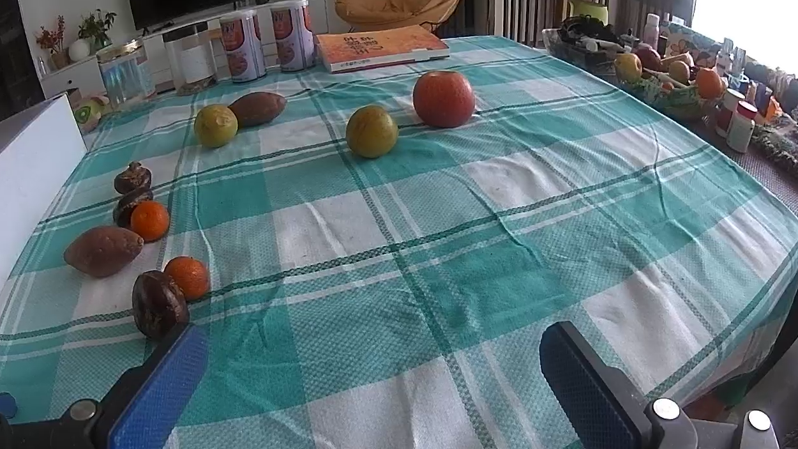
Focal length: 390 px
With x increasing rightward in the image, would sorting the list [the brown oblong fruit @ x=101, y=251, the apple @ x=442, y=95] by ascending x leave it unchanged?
yes
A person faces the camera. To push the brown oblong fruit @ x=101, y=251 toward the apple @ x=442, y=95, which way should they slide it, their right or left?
left
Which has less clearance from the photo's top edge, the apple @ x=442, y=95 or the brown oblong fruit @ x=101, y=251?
the apple
